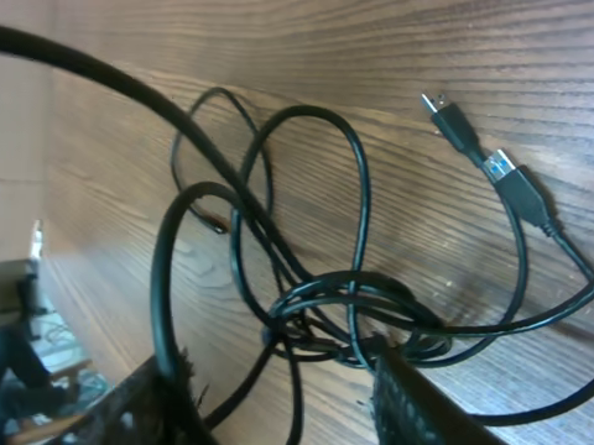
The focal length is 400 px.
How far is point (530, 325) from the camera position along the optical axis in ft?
0.626

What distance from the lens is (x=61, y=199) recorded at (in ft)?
2.124

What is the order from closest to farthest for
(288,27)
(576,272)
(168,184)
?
1. (576,272)
2. (288,27)
3. (168,184)

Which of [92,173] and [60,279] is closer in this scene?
[92,173]

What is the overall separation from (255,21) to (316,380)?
0.291 metres

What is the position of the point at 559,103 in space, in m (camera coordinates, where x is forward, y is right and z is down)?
(0.194, 0.126, -0.057)

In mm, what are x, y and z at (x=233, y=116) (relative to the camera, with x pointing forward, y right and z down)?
(352, -56, -93)

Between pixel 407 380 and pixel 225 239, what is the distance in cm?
30.2

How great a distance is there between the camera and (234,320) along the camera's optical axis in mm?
361

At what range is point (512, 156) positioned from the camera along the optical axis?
209 mm

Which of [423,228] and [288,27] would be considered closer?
[423,228]

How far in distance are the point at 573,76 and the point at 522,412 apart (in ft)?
0.552

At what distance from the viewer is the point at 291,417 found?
1.049ft

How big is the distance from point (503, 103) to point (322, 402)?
0.761 ft

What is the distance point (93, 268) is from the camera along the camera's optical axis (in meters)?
0.568

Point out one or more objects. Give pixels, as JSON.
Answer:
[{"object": "thick strand", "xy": [162, 272]}]

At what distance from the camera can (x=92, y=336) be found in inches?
22.83

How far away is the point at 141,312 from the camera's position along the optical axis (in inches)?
18.73
